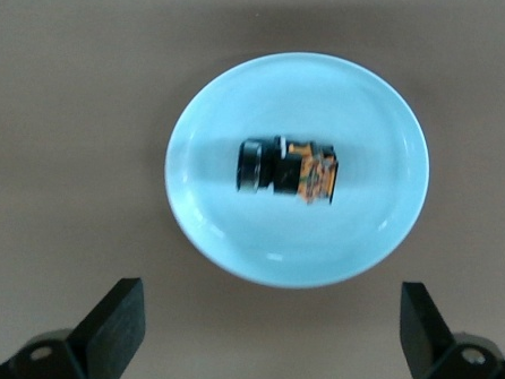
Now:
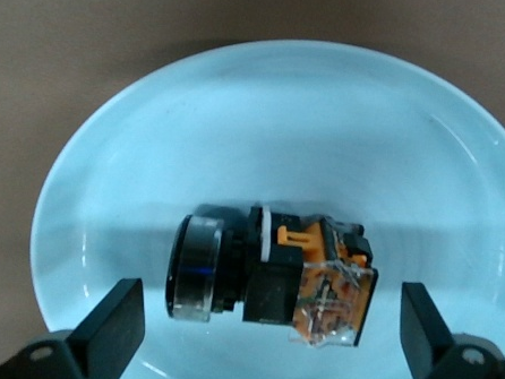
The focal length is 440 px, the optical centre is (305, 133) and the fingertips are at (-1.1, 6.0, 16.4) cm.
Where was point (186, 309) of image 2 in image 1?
[246, 185]
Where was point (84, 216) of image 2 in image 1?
[189, 146]
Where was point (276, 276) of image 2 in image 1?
[289, 166]
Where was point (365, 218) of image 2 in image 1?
[334, 142]
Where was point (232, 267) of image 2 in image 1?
[268, 162]
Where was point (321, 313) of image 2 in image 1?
[311, 186]
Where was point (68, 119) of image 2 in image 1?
[180, 97]
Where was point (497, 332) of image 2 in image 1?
[408, 201]
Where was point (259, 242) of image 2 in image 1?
[280, 150]
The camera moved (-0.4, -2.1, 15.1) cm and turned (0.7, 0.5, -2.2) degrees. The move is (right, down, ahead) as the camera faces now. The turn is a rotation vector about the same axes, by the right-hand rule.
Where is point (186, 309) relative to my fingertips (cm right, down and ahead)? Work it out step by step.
Match in image 1: (246, 185)
Lens distortion: small
With the camera's turn undone = (246, 185) rotated by (-0.7, -0.5, 2.2) degrees = (240, 188)
Shift in y = 188 - 309 = -121 px
Pixels from centre = 188 - 133 = 55 px
Depth = (focal length · move down - pixels from centre · move ahead) / shift = (440 · (-2.1) - 55 · 15.1) / (-121) = (-924 - 830.5) / (-121) = -1754.5 / (-121) = 14.5 cm
Right of the camera = (x - centre x) · depth / focal length = (186 - 305) · 14.5 / 440 = -3.9 cm
Down from the camera = (y - centre y) · depth / focal length = (309 - 133) · 14.5 / 440 = 5.8 cm
Offset = (right, down, depth) - fingertips = (-3.9, 5.8, 14.5) - (-1.1, 6.0, 16.4) = (-2.8, -0.2, -1.9) cm
Would the fingertips close on that exact spot? maybe
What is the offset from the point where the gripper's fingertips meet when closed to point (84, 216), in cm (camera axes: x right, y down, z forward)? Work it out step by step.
Match in image 1: (189, 146)
Lens distortion: small
With the camera's turn undone = (189, 146) rotated by (-0.7, -0.5, 2.2) degrees = (184, 147)
Shift in x = 184 - 84 = 100 px
Pixels from centre = 184 - 305 = -121 px
Depth = (focal length · move right - pixels from centre · move ahead) / shift = (440 · (-0.4) - (-121) · 15.1) / 100 = (-176 - (-1827.1)) / 100 = 1651.1 / 100 = 16.5 cm
Right of the camera = (x - centre x) · depth / focal length = (84 - 305) · 16.5 / 440 = -8.3 cm
Down from the camera = (y - centre y) · depth / focal length = (216 - 133) · 16.5 / 440 = 3.1 cm
Offset = (right, down, depth) - fingertips = (-8.3, 3.1, 16.5) - (-1.1, 6.0, 16.4) = (-7.2, -2.9, 0.1) cm
Would the fingertips close on that exact spot? no
